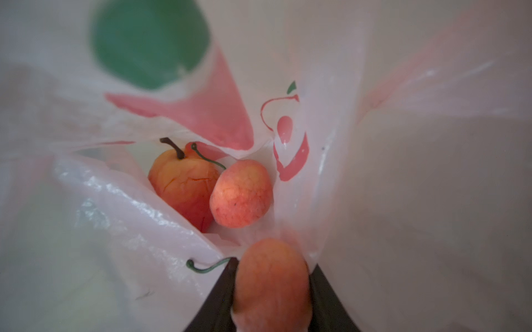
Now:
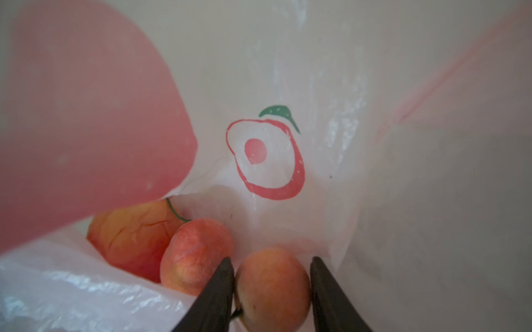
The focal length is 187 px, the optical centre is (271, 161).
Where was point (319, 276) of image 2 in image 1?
on the gripper
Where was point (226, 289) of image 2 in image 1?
on the gripper
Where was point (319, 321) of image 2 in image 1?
on the gripper
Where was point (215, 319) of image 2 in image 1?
on the gripper
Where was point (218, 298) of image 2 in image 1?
on the gripper
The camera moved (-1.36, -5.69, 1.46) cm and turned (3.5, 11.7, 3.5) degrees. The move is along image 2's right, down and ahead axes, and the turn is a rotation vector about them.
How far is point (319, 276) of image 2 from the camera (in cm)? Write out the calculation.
Match in image 1: it moves with the camera, so can't triangulate
Depth ~ 7.9 cm
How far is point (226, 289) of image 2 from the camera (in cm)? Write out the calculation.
Match in image 1: it moves with the camera, so can't triangulate
Depth ~ 7.6 cm
